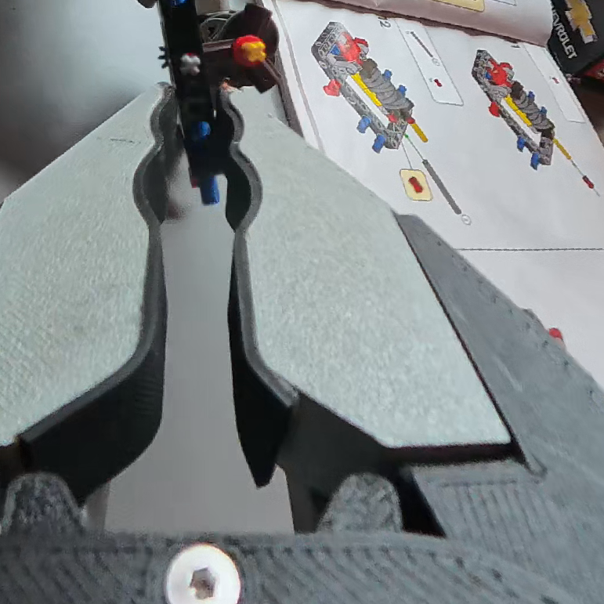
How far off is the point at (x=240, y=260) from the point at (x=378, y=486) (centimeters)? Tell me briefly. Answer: It comes to 3.5 centimeters.
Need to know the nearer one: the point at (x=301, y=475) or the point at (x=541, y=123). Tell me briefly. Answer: Pretty sure it's the point at (x=301, y=475).
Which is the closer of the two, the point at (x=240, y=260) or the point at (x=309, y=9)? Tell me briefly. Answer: It's the point at (x=240, y=260).
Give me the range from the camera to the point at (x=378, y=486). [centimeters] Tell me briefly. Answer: 6.8 centimeters or so.
